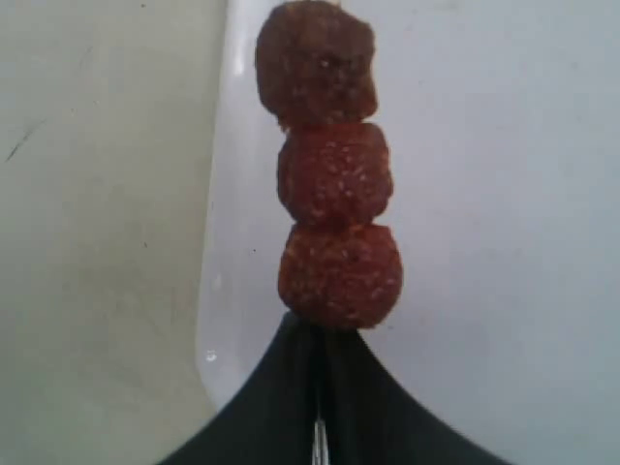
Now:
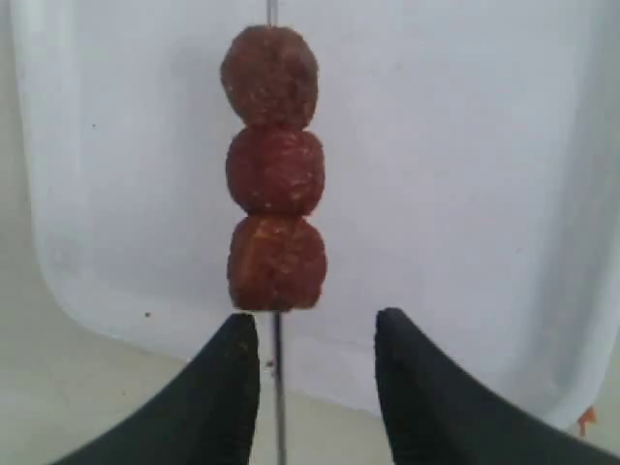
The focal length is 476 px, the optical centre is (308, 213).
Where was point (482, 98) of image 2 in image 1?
[599, 302]
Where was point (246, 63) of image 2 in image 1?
moved
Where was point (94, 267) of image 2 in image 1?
[237, 364]
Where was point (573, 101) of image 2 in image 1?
out of view
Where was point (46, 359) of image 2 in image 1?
[188, 428]
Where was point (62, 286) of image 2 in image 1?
[210, 374]
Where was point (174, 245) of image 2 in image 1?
hidden
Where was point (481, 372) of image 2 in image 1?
out of view
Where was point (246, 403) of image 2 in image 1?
on the gripper
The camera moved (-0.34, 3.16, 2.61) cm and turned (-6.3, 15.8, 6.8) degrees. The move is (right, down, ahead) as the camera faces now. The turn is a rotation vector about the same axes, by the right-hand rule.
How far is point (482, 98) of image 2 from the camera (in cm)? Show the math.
Match in image 1: (599, 302)
Lens distortion: small
Without the rotation = (599, 302) rotated by (6.3, -15.8, -6.8) degrees = (444, 218)
Parallax in y = 218 − 98 = 120 px
Pixels from centre = 218 − 213 = 5 px
Depth = (focal length × move down − pixels from centre × move ahead) / parallax = (476 × 3.16 − 5 × 2.61) / 120 = (1504.16 − 13.05) / 120 = 1491.11 / 120 = 12.4 cm
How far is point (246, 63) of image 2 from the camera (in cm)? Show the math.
Match in image 1: it moved, so can't triangulate
Depth ≈ 11.0 cm
